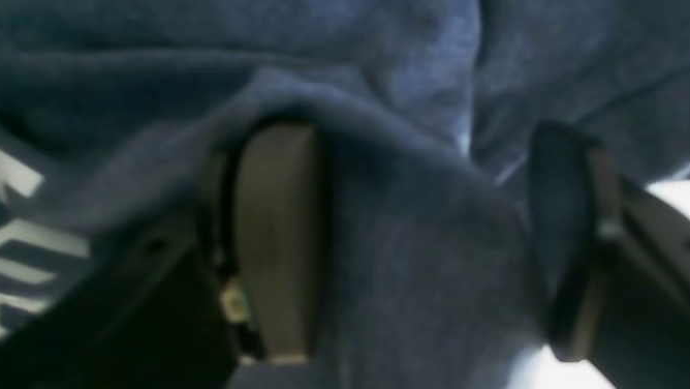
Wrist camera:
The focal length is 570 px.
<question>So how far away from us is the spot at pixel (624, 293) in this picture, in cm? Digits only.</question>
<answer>7.7</answer>
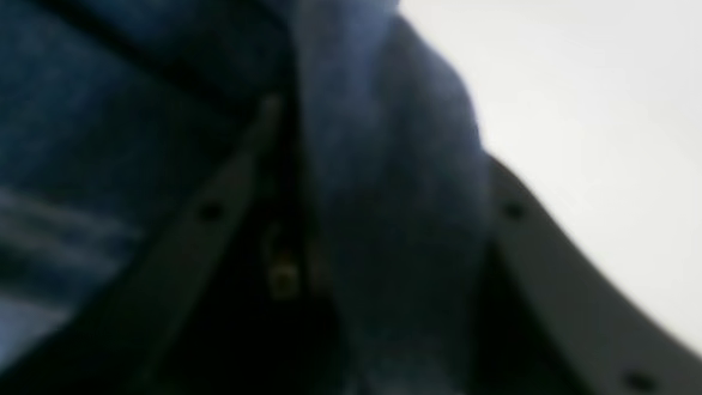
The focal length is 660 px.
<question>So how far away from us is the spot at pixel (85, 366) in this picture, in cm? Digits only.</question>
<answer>6.1</answer>
